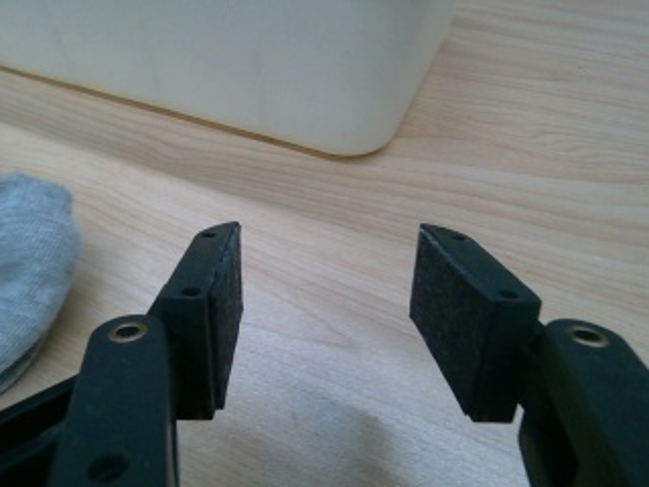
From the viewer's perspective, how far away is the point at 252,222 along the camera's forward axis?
0.566ft

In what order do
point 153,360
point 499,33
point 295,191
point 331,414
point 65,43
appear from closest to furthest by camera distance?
1. point 153,360
2. point 331,414
3. point 295,191
4. point 65,43
5. point 499,33

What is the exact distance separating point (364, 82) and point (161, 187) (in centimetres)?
9.4

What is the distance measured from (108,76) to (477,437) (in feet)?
0.74

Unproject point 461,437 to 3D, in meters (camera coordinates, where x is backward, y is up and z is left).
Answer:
(-0.121, -0.052, -0.037)

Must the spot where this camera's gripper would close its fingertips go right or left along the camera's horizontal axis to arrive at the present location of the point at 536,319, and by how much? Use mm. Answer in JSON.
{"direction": "right", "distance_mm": 34}

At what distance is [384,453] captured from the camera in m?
0.12

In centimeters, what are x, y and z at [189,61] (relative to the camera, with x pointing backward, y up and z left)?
(-19.0, 8.0, 6.0)

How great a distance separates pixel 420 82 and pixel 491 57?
0.256 ft

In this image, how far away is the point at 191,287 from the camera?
0.240 feet

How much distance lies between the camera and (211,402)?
0.08 meters

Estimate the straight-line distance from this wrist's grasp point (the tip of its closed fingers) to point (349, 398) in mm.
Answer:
41

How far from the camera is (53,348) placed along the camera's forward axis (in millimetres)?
129

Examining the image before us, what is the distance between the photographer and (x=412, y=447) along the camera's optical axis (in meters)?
0.12

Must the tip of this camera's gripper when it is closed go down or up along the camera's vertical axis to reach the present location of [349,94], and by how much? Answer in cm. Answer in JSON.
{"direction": "up", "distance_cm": 6.5}

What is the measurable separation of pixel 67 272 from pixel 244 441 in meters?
0.07

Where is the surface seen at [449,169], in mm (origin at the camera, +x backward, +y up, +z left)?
(-205, 34, -56)

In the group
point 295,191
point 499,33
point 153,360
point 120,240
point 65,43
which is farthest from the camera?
point 499,33

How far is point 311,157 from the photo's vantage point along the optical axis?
20.4 cm

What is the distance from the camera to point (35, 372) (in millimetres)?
123

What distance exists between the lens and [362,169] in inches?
7.89

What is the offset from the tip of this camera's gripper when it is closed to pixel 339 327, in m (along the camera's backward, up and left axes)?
(-0.030, -0.021, -0.004)

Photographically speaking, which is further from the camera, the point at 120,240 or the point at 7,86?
the point at 7,86

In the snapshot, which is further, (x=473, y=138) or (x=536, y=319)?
(x=473, y=138)

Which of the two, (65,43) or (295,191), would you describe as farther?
(65,43)

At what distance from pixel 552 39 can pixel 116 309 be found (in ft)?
1.11

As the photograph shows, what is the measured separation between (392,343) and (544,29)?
306 mm
